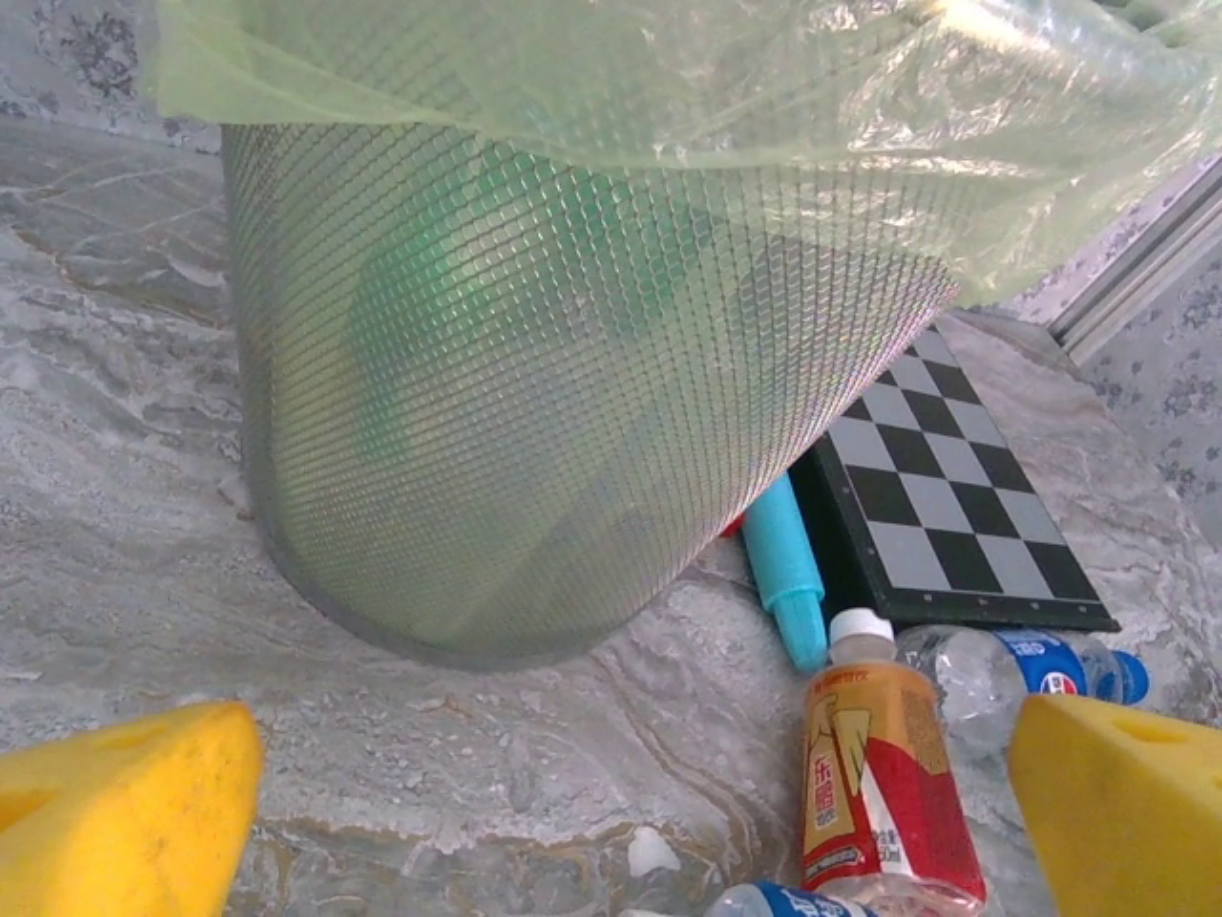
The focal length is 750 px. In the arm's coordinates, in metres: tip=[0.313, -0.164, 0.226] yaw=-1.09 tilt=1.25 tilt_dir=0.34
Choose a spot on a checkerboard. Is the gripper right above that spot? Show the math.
Checkerboard: pixel (940, 533)
Spot straight below the gripper: below the image
Gap right in the image ≈ 0.254 m
Gap up in the image ≈ 0.227 m
Image right, in the arm's axes = (cos(yaw), sin(yaw)) = (cos(-1.09), sin(-1.09)) = (0.462, -0.887)
Image up, in the arm's axes = (-sin(yaw), cos(yaw)) = (0.887, 0.462)
Move = gap right × image right + gap up × image up = 0.254 × (0.462, -0.887) + 0.227 × (0.887, 0.462) = (0.319, -0.120) m
New position = tip + move = (0.313, -0.164) + (0.319, -0.120) = (0.632, -0.284) m
Distance to move = √(0.319² + (-0.120)²) = 0.341 m
Lined up (within 0.02 m)? 0.341 ≥ 0.02, so no
